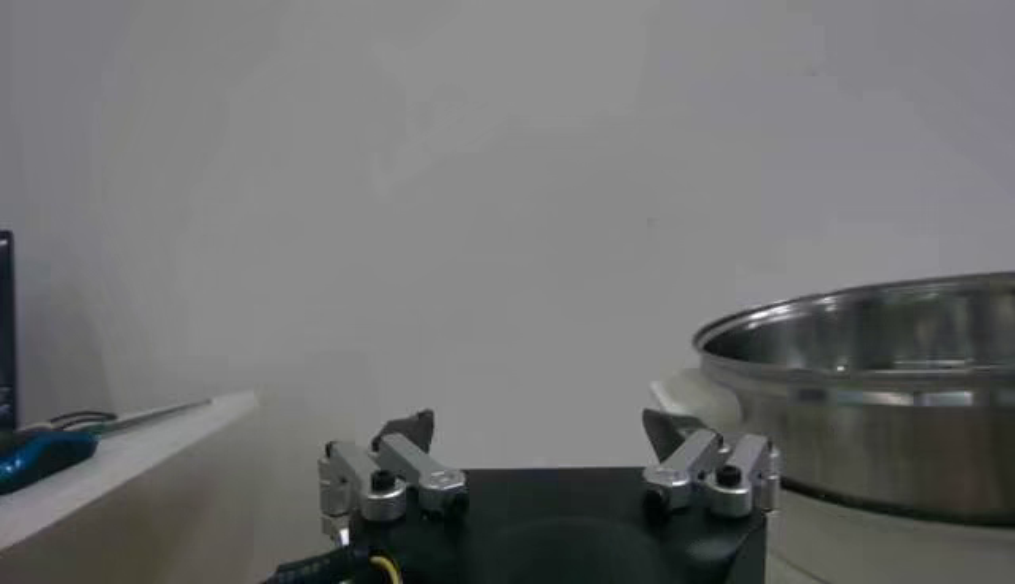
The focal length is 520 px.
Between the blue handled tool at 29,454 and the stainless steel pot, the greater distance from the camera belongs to the blue handled tool.
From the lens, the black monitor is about 65.4 centimetres away.
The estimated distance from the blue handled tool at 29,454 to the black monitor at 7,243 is 42.8 centimetres.
